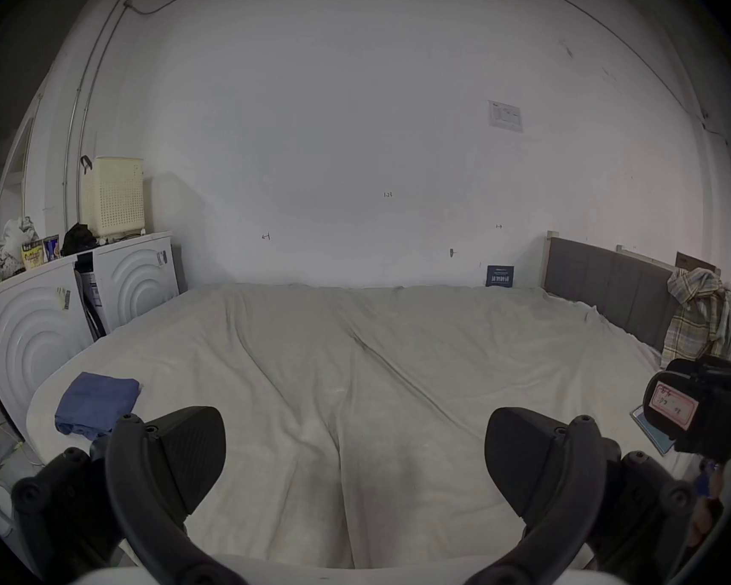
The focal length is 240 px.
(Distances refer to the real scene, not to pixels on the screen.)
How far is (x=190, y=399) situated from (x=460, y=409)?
0.56m

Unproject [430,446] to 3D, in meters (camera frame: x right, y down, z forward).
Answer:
(0.113, 0.259, 0.350)

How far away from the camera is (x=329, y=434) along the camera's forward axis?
367 millimetres

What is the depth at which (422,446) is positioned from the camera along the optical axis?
13.79 inches

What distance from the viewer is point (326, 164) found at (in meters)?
1.09

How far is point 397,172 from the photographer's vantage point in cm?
109.5

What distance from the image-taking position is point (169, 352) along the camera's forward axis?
0.54 metres

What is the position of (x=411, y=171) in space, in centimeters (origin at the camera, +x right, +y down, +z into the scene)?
(23.1, -59.7, 109.1)

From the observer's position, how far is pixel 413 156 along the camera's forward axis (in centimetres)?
106.6

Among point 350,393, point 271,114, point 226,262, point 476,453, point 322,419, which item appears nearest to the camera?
point 476,453

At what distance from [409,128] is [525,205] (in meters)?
0.75

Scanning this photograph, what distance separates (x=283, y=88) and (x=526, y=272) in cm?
170.0

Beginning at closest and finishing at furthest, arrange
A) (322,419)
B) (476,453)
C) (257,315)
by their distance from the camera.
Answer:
(476,453) < (322,419) < (257,315)

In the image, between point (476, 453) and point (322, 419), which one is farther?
point (322, 419)

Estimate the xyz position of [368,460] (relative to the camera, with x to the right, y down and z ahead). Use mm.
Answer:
(8, 265, 325)

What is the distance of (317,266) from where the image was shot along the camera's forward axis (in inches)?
49.07

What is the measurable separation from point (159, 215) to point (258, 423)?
1.58m

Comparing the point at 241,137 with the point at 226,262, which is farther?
the point at 226,262

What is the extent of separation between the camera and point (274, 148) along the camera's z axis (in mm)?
1056

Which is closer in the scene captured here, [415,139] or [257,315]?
[257,315]

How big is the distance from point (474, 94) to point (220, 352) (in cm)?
161.5

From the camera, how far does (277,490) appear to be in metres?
0.26

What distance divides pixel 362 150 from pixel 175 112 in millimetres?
1278
